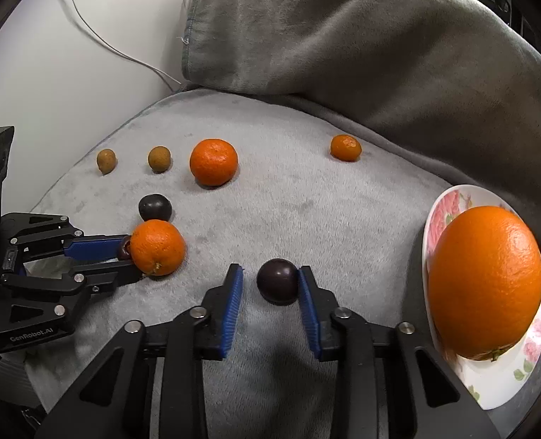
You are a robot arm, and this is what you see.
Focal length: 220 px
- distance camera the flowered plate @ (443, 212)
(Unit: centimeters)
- 12.0 centimetres.
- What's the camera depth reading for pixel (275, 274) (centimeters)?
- 11.4 centimetres.
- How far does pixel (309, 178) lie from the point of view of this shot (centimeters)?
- 17.6 centimetres.
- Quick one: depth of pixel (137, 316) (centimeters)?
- 11.2 centimetres.
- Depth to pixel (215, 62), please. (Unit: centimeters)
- 25.5 centimetres.
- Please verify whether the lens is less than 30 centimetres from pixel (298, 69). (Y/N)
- Y.
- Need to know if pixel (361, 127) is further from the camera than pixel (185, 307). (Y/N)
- Y.
